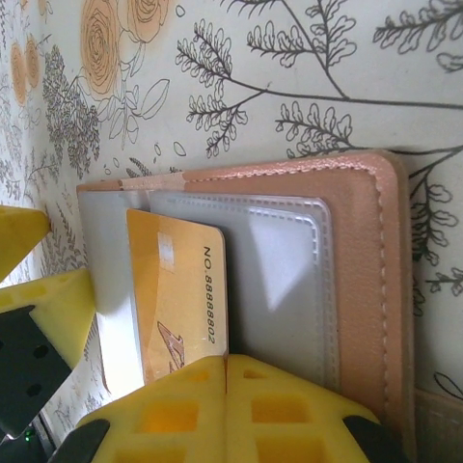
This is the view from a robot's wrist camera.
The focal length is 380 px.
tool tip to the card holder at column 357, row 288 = 1.7in
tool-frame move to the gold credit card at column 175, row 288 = Left: 0.6in, up: 0.3in, forward: 1.0in
